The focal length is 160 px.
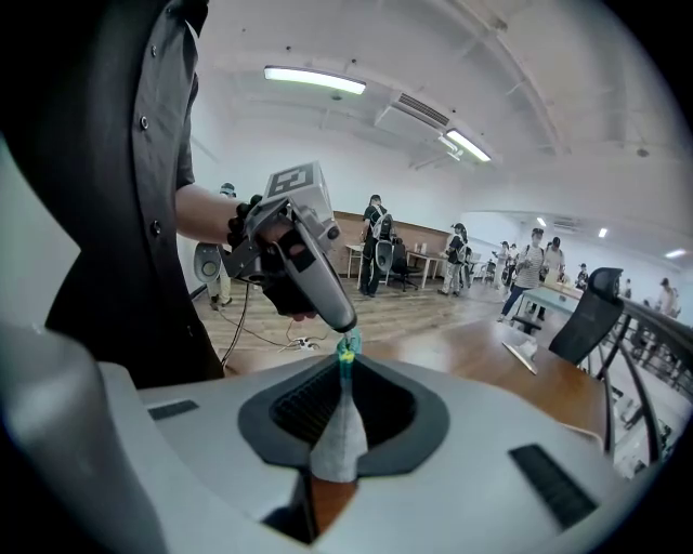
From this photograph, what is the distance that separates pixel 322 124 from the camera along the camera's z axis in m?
2.351

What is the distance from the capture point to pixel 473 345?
41.3 cm

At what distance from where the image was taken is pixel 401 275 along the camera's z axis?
3.675 m

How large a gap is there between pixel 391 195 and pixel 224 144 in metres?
3.378

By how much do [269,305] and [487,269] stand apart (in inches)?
229.29

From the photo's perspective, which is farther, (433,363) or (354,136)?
(354,136)

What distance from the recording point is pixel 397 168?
10.198ft

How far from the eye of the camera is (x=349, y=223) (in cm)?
328.8

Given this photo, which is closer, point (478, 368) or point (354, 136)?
point (478, 368)

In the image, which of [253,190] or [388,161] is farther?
[388,161]

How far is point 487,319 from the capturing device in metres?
0.584

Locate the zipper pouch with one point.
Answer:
[352, 343]

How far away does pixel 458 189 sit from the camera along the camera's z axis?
143.88 inches

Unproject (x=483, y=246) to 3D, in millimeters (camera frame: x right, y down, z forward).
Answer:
(3967, -766, 3853)

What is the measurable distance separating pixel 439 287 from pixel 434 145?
3125mm

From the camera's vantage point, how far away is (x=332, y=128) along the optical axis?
2.523 m

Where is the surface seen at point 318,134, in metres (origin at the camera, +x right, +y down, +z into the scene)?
(-0.516, -2.613, 2.511)

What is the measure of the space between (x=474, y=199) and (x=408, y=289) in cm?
301.2
